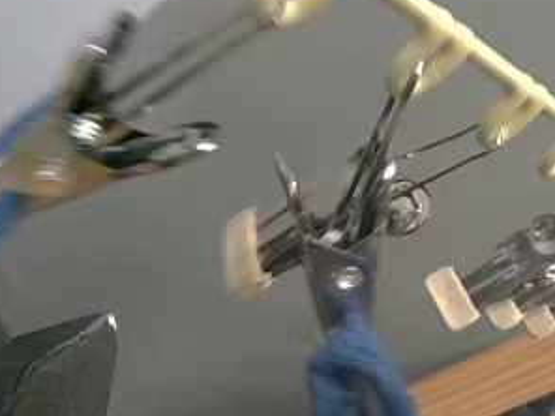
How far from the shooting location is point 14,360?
82mm

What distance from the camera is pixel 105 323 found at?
0.105m

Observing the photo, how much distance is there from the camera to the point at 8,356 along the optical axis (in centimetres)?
8.4

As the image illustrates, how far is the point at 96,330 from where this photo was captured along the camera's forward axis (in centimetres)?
10.1

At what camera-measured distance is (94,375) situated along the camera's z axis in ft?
0.321

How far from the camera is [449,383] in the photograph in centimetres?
54.5
